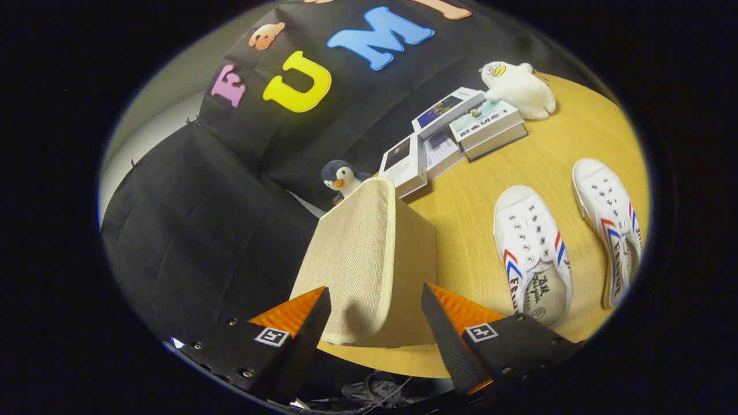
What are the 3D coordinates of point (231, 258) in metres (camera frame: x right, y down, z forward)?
(-0.715, 0.250, 0.723)

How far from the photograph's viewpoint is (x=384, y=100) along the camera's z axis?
0.66 metres

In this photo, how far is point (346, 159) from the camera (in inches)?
36.45

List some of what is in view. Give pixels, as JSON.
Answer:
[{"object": "storage box", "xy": [369, 259]}]

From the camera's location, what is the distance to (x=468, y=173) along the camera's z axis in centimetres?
38.5

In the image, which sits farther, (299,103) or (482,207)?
(299,103)

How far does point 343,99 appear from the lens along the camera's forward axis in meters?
0.67

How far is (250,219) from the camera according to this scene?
882mm

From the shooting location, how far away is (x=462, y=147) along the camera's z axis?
1.237 feet

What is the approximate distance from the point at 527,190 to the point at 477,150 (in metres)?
0.21

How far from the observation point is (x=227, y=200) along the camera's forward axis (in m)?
0.81

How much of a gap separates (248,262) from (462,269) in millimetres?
956

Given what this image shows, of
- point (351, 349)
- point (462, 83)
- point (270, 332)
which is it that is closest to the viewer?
point (270, 332)

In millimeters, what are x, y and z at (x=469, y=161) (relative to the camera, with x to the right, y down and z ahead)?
(229, -149, 401)

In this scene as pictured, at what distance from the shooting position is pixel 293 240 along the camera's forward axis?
3.362 ft

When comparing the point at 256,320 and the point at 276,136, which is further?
the point at 276,136

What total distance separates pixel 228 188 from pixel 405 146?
38.15 inches

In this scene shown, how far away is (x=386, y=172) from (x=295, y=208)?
76.5 cm
